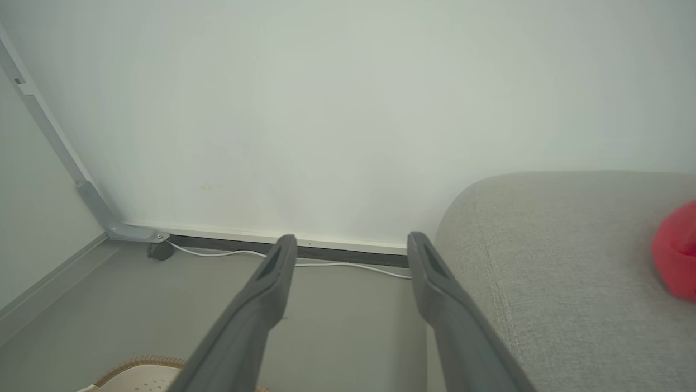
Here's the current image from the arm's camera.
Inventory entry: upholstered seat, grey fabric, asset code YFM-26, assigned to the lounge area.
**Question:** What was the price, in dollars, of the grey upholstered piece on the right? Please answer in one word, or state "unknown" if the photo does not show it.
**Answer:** Unknown

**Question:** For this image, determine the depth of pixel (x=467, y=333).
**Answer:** 6.4 cm.

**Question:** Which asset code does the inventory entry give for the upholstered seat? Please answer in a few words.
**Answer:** Asset code YFM-26

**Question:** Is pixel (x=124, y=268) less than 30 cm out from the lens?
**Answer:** No.

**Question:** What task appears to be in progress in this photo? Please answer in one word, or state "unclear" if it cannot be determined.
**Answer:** Unclear

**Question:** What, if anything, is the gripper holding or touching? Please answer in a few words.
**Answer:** Nothing at all

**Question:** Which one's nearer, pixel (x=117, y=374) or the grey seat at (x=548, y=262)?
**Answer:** The grey seat at (x=548, y=262).

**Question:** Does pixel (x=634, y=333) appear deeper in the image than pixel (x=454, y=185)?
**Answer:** No.

